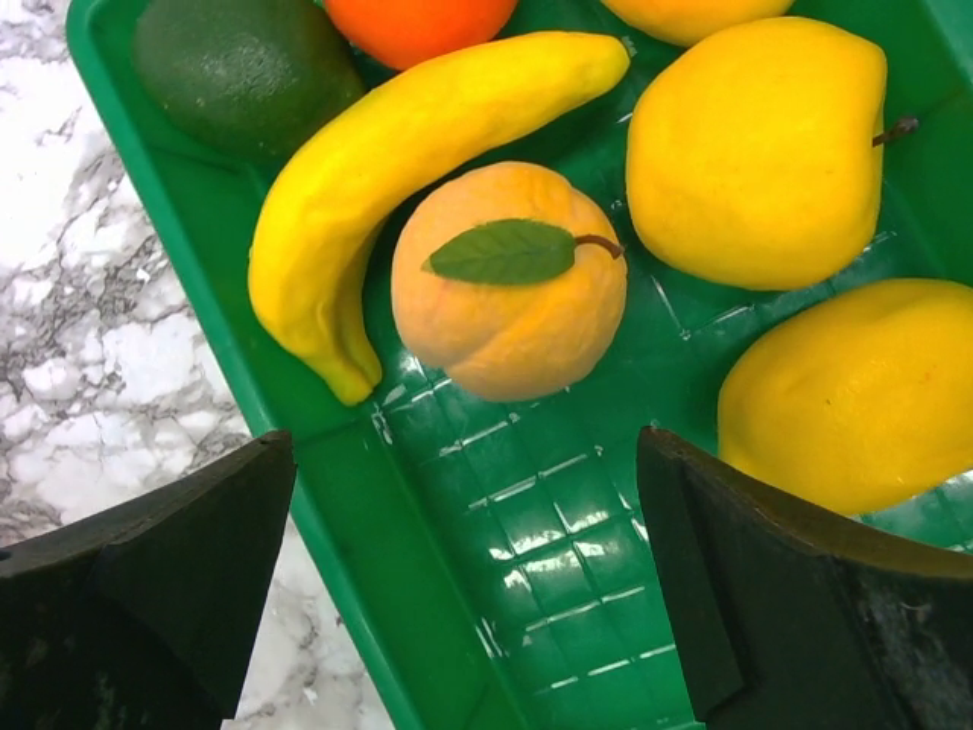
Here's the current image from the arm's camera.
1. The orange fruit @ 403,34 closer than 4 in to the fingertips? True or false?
false
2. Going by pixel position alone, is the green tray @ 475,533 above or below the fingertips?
below
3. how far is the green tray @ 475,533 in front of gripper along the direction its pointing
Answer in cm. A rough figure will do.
3
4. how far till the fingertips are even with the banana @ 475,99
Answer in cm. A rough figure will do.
10
